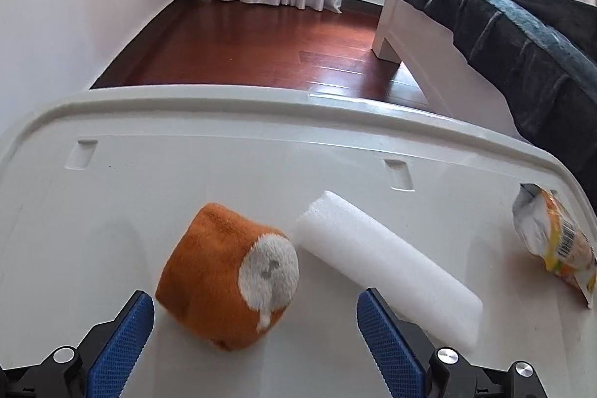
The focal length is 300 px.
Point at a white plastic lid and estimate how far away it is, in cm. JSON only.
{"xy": [58, 212], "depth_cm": 15.9}
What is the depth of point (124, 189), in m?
0.172
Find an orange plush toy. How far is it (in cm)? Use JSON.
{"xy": [228, 279], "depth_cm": 10.7}
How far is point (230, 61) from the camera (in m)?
0.975
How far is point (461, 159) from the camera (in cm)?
21.4
